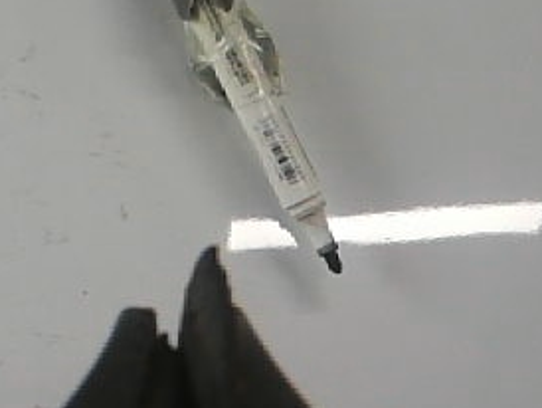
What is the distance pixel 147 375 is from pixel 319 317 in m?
0.24

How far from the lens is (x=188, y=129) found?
0.34 m

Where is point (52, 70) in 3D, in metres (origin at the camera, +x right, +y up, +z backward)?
(-0.078, 0.047, -0.338)

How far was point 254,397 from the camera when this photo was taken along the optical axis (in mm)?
98

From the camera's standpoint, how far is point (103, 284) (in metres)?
0.33

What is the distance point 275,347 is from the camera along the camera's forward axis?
1.105 ft

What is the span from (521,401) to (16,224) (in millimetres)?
182

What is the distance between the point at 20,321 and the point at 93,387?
237 millimetres

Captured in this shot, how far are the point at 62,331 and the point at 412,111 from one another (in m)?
0.14

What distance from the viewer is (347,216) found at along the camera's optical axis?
0.34m

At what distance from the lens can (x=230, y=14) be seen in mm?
322

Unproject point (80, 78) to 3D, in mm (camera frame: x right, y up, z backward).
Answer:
(-68, 45, -338)

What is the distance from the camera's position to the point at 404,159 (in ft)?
1.14

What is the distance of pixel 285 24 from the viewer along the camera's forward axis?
1.141ft

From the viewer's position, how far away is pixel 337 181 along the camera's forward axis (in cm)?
34.4

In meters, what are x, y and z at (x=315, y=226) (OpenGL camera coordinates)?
(0.015, -0.007, -0.325)

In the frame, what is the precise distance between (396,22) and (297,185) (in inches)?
2.99

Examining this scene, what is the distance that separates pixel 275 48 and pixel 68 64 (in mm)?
75
